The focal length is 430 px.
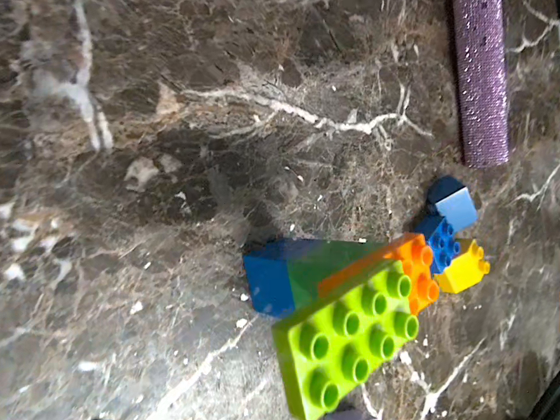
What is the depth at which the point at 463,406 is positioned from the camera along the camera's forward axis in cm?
38.8

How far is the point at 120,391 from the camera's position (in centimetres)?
20.1

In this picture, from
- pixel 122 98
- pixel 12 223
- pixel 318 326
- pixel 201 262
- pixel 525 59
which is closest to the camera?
pixel 318 326

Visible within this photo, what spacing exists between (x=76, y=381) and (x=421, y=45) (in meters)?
0.334

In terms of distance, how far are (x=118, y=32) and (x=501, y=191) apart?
15.82 inches

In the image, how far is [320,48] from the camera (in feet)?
0.922

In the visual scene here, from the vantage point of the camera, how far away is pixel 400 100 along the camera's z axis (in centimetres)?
33.5

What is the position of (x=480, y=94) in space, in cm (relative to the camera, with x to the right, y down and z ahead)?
(17.9, -9.7, 36.7)

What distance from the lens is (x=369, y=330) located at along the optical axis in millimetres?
161

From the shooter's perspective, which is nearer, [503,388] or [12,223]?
[12,223]

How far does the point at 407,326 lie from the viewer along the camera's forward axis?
6.79 inches

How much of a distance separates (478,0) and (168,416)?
0.375 meters

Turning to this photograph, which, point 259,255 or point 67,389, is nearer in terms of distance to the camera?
point 67,389

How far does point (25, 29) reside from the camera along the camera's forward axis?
178mm

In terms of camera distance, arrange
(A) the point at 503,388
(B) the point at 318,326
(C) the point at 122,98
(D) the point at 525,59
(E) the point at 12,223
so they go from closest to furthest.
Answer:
1. (B) the point at 318,326
2. (E) the point at 12,223
3. (C) the point at 122,98
4. (A) the point at 503,388
5. (D) the point at 525,59

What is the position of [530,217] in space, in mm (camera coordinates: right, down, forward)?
(298, 8, 492)

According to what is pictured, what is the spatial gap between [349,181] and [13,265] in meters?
0.200

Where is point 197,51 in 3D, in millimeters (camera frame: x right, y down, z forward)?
(-43, -79, 226)

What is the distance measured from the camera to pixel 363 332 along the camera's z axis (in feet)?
0.521

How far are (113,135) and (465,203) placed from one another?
27.1 cm

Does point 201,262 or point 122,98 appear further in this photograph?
point 201,262

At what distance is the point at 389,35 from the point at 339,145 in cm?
10.6

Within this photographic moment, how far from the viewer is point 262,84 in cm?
25.1
